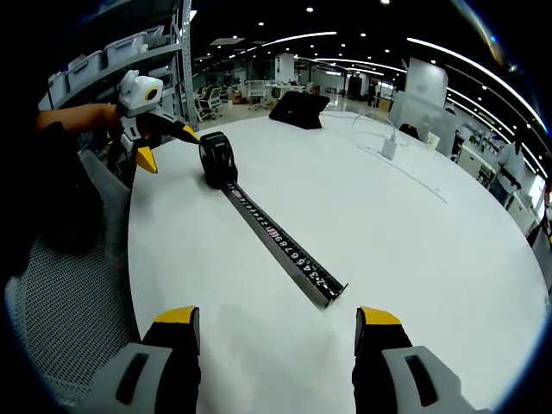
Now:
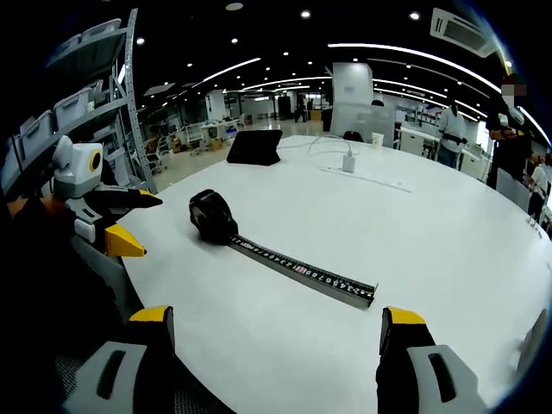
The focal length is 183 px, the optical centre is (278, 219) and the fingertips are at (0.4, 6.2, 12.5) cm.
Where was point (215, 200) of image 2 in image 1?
[219, 142]
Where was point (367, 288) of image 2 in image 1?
[334, 285]
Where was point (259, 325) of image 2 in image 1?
[206, 272]
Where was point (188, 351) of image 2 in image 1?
[138, 269]
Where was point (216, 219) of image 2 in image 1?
[216, 161]
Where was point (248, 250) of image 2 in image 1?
[236, 198]
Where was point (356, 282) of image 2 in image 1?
[325, 271]
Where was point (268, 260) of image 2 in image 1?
[248, 212]
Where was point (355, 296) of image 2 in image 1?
[315, 287]
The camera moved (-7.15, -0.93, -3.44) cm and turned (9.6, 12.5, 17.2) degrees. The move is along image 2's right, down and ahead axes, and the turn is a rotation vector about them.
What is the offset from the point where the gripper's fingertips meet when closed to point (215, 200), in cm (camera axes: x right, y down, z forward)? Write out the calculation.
In image 1: (219, 142)
Lens distortion: too large to triangulate
Estimated depth: about 28.2 cm
Right of the camera: about -10.2 cm
Down from the camera: about -3.0 cm
From the fingertips = (right, down, depth) - fingertips = (-10.2, -3.0, 28.2) - (0.4, 6.2, 12.5) = (-10.6, -9.2, 15.7) cm
If I closed now, would that point be between the fingertips? no
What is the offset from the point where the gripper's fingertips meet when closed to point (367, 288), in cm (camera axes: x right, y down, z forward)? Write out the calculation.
In image 1: (334, 285)
Lens distortion: too large to triangulate
Estimated depth: about 19.5 cm
Right of the camera: about 11.1 cm
Down from the camera: about 8.6 cm
From the fingertips = (right, down, depth) - fingertips = (11.1, 8.6, 19.5) - (0.4, 6.2, 12.5) = (10.7, 2.4, 7.0) cm
If I closed now, would that point be between the fingertips? no
